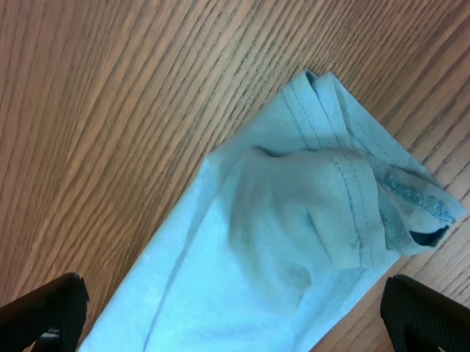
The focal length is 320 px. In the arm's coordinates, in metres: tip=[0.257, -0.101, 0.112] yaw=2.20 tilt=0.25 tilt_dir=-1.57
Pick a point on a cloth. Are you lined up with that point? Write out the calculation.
Cloth: at (309, 201)
Where the gripper would land: (264, 200)
Offset right in the image ≈ 0.023 m
Offset up in the image ≈ 0.003 m
Image right, in the arm's axes = (cos(yaw), sin(yaw)) = (cos(2.20), sin(2.20)) = (-0.589, 0.808)
Image up, in the arm's axes = (-sin(yaw), cos(yaw)) = (-0.808, -0.589)
Move = offset right · image right + offset up · image up = 0.023 · (-0.589, 0.808) + 0.003 · (-0.808, -0.589) = (-0.016, 0.017) m
Goal = tip + move = (0.257, -0.101) + (-0.016, 0.017) = (0.241, -0.084) m
Distance to move = √((-0.016)² + 0.017²) = 0.023 m
Lined up (within 0.02 m)? 0.023 ≥ 0.02, so no
